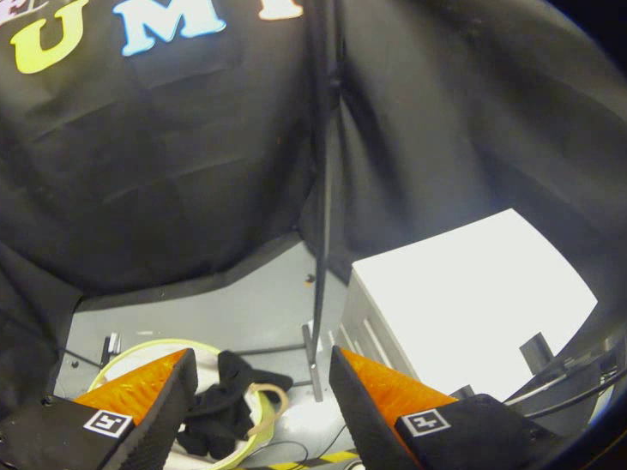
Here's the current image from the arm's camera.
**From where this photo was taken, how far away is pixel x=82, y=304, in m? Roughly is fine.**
Looks like 0.86 m.

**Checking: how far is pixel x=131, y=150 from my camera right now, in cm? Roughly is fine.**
Approximately 68 cm.

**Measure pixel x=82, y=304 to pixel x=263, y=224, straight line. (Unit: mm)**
Straight line: 935 mm.

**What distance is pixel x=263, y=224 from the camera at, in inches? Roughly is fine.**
Close to 43 in.

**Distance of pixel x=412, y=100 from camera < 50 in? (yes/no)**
yes

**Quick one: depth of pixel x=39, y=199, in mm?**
Approximately 562 mm.

